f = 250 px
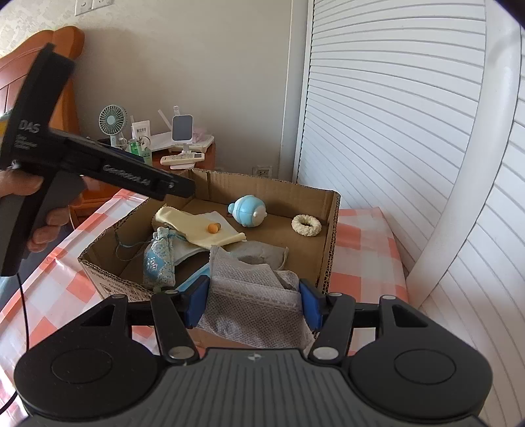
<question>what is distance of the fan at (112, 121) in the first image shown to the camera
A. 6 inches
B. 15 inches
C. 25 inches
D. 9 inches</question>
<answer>C</answer>
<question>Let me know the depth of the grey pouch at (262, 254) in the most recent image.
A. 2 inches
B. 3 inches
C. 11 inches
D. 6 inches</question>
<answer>C</answer>
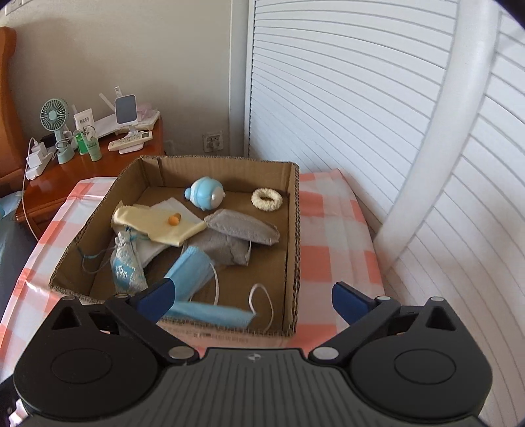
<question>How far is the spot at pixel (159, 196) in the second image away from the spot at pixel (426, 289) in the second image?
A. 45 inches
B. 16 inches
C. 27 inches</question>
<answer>B</answer>
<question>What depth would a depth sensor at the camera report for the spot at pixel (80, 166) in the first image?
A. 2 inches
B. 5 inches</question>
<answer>B</answer>
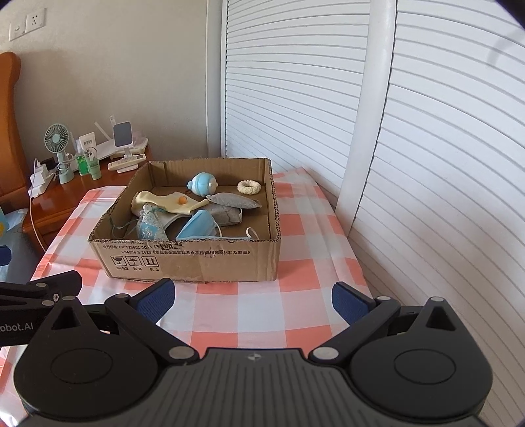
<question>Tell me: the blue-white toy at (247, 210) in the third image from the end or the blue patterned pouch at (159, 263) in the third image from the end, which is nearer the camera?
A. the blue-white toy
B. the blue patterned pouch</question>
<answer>B</answer>
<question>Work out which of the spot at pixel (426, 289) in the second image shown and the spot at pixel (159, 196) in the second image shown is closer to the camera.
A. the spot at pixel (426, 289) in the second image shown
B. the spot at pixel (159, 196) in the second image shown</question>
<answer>A</answer>
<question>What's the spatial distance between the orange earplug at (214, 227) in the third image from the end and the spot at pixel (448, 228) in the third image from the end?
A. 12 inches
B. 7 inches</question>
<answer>A</answer>
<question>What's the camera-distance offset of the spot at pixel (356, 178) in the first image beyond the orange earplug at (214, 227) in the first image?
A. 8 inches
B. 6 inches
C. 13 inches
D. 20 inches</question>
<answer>A</answer>
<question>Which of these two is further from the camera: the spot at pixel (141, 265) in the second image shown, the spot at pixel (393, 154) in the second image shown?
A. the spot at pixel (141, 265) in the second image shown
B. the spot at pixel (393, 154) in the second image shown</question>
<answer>B</answer>
